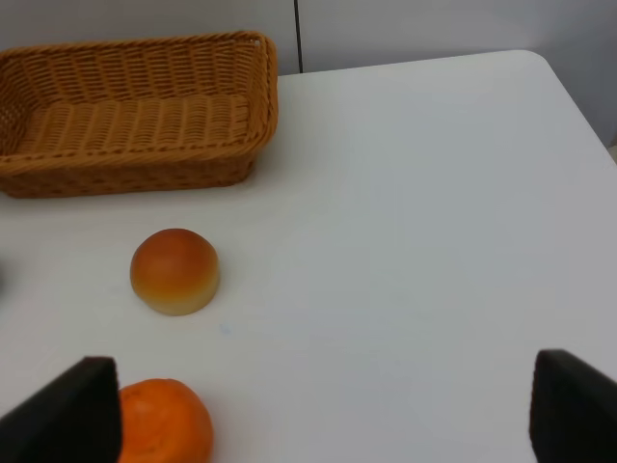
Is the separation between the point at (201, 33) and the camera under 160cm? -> Yes.
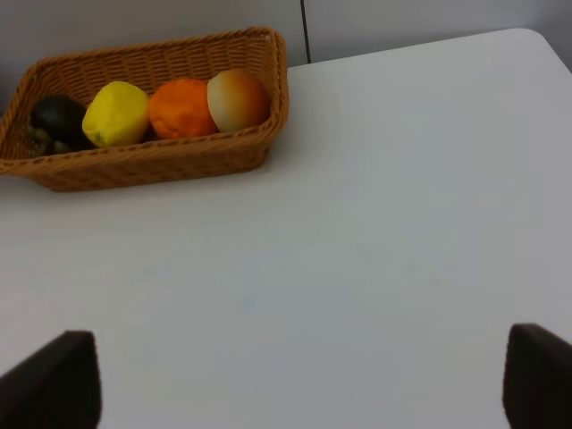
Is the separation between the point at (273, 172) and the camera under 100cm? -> Yes.
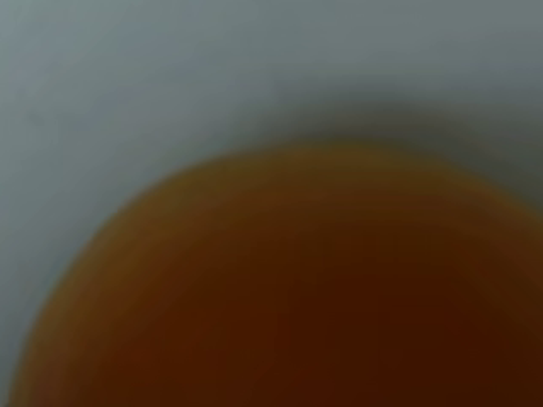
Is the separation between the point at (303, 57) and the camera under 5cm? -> No.
